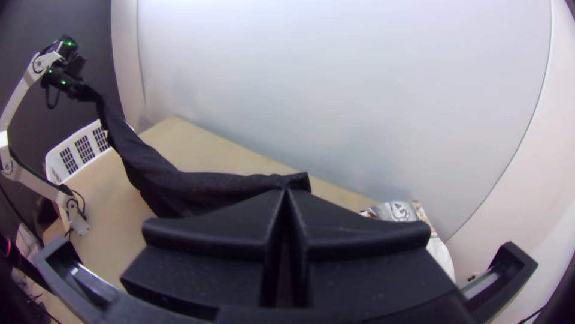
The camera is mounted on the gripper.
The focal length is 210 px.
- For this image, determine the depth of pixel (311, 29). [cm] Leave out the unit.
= 53.7
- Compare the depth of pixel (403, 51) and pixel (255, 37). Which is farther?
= pixel (255, 37)
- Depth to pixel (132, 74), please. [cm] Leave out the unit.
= 106.7
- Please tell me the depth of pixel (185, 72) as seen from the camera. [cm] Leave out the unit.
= 82.8
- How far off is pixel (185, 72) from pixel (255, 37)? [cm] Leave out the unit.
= 42.0
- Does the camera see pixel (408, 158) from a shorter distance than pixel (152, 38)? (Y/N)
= Y
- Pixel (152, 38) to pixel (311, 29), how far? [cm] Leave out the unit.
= 87.3
